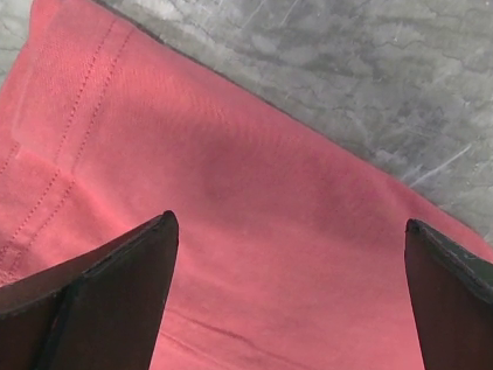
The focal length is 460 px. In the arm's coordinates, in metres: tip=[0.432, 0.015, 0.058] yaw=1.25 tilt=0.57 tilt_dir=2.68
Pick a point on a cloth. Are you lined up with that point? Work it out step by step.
Cloth: pixel (287, 346)
Going straight down, the gripper lands at: (285, 182)
Offset right in the image ≈ 0.001 m
Offset up in the image ≈ -0.087 m
Image right, in the arm's axes = (cos(yaw), sin(yaw)) = (cos(1.25), sin(1.25)) = (0.315, 0.949)
Image up, in the arm's axes = (-sin(yaw), cos(yaw)) = (-0.949, 0.315)
Move = offset right × image right + offset up × image up = 0.001 × (0.315, 0.949) + (-0.087) × (-0.949, 0.315) = (0.083, -0.026) m
Target = tip + move = (0.432, 0.015) + (0.083, -0.026) = (0.515, -0.011) m
Length of the move = √(0.083² + (-0.026)²) = 0.087 m
Lined up (within 0.02 m)? 0.087 ≥ 0.02, so no
